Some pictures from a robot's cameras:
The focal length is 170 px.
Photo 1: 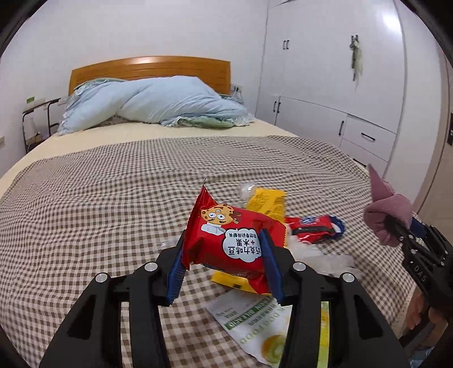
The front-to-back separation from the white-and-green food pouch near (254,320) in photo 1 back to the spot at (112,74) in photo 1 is 1013mm.
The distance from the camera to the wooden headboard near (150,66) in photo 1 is 1296mm.
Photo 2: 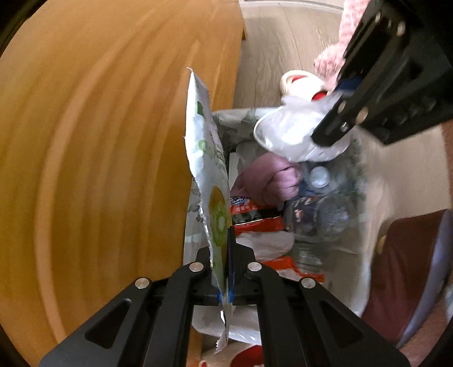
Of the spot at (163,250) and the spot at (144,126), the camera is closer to the spot at (144,126).
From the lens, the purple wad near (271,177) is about 200mm away.
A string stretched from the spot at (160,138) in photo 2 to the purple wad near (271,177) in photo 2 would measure 133mm.
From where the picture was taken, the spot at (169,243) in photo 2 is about 146mm away.
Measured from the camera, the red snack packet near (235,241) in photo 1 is 93mm away.
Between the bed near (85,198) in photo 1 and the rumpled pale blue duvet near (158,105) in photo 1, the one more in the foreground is the bed.
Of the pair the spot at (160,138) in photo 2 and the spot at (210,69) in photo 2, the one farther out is the spot at (210,69) in photo 2.
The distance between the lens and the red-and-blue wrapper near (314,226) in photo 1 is 274mm.
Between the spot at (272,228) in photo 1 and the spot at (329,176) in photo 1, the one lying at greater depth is the spot at (329,176) in photo 1.
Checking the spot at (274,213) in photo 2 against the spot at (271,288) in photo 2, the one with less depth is the spot at (271,288) in photo 2.
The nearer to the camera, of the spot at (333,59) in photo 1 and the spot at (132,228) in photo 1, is the spot at (132,228) in photo 1.
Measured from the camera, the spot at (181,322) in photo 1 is 140mm away.
